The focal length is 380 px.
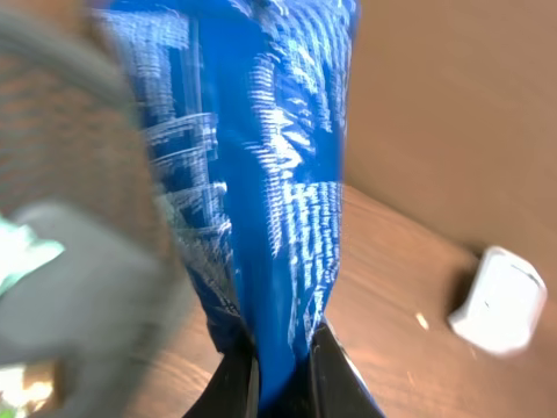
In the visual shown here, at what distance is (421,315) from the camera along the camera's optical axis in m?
0.580

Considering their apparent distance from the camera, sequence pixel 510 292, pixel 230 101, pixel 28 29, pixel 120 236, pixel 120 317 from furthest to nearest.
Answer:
pixel 510 292, pixel 120 236, pixel 120 317, pixel 28 29, pixel 230 101

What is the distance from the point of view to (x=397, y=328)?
56.0 cm

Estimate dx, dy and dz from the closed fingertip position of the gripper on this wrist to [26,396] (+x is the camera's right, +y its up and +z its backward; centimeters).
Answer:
(-23.6, -14.2, -25.4)

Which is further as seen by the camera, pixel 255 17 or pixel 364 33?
pixel 364 33

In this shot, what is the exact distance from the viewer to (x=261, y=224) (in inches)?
2.85

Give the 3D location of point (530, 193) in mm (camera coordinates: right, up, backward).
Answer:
(375, 23, -555)

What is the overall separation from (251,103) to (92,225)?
470 mm

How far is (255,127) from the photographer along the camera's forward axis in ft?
0.237

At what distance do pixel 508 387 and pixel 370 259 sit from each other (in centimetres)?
27.4

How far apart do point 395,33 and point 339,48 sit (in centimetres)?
44.5

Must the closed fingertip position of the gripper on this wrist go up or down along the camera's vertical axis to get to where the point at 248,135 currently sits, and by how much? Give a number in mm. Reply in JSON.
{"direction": "up", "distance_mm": 48}

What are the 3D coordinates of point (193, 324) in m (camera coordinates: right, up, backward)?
(-0.111, -0.150, -0.488)

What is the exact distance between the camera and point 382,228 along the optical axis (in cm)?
64.4

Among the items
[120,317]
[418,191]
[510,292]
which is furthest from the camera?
[418,191]

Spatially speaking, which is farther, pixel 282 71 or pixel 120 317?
pixel 120 317

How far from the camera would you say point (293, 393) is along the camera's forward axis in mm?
75

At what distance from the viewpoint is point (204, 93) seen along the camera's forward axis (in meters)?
0.073

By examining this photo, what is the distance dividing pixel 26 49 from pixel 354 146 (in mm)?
455

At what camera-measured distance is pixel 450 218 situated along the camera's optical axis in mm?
653

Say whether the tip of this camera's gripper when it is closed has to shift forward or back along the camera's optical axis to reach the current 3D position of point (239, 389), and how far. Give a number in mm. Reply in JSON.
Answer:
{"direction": "back", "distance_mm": 33}

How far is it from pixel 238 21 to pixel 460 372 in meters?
0.615

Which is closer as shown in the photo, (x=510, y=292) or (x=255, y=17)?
(x=255, y=17)

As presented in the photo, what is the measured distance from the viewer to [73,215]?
0.478 meters

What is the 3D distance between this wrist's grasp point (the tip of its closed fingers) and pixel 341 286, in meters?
0.492

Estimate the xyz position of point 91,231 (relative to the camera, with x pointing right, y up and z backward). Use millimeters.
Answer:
(-239, -29, -480)

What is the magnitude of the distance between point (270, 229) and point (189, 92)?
0.031 m
